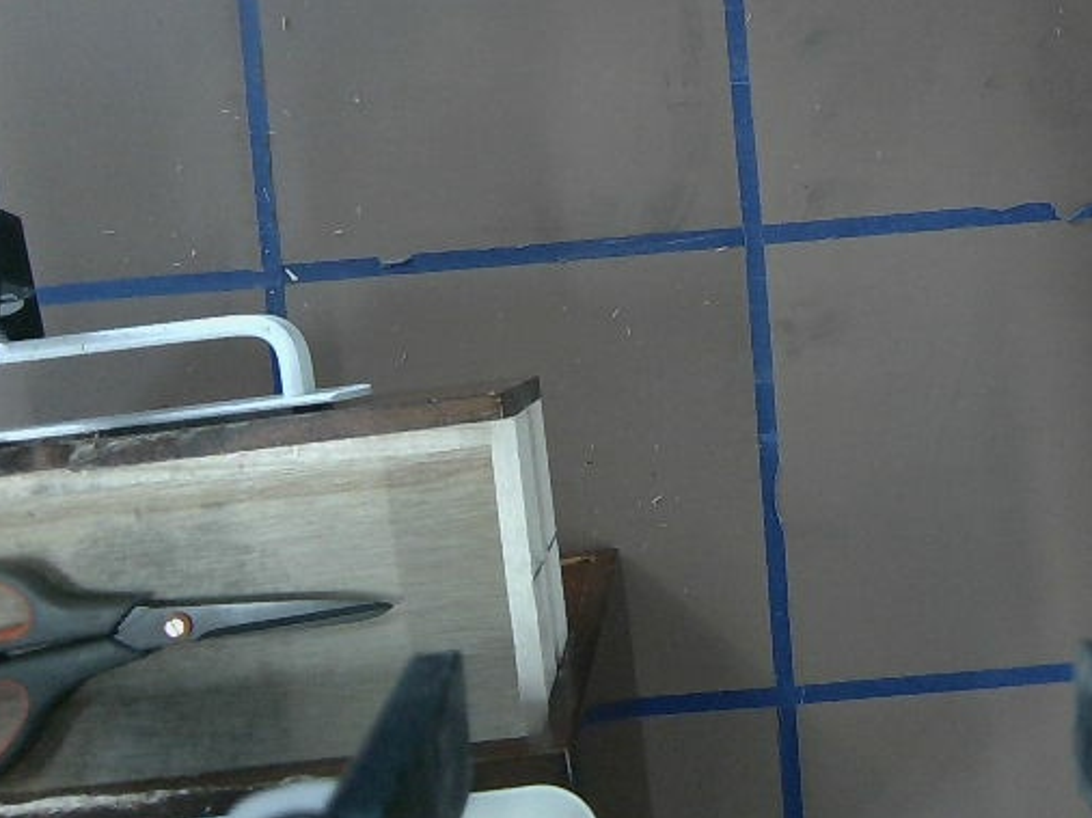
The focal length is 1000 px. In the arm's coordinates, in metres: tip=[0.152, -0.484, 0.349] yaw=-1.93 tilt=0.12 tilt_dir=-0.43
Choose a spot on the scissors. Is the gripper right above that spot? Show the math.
Scissors: at (59, 631)
Where the gripper would land: (713, 431)
Offset right in the picture ~ -0.249 m
Offset up in the picture ~ -0.054 m
Picture right, in the arm's axes = (cos(yaw), sin(yaw)) = (cos(-1.93), sin(-1.93)) = (-0.352, -0.936)
Picture up, in the arm's axes = (-sin(yaw), cos(yaw)) = (0.936, -0.352)
Move = offset right * picture right + offset up * picture up = -0.249 * (-0.352, -0.936) + (-0.054) * (0.936, -0.352) = (0.037, 0.252) m
Goal = tip + move = (0.152, -0.484) + (0.037, 0.252) = (0.189, -0.232) m
Length of the move = sqrt(0.037**2 + 0.252**2) = 0.255 m
Lined up (within 0.02 m)? 0.255 >= 0.02, so no
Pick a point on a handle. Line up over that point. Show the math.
Handle: at (33, 683)
Where the gripper would land: (713, 431)
Offset right in the picture ~ -0.256 m
Offset up in the picture ~ -0.073 m
Picture right, in the arm's axes = (cos(yaw), sin(yaw)) = (cos(-1.93), sin(-1.93)) = (-0.352, -0.936)
Picture up, in the arm's axes = (-sin(yaw), cos(yaw)) = (0.936, -0.352)
Move = offset right * picture right + offset up * picture up = -0.256 * (-0.352, -0.936) + (-0.073) * (0.936, -0.352) = (0.022, 0.265) m
Goal = tip + move = (0.152, -0.484) + (0.022, 0.265) = (0.174, -0.219) m
Length of the move = sqrt(0.022**2 + 0.265**2) = 0.266 m
Lined up already (within 0.02 m)? 0.266 >= 0.02, so no
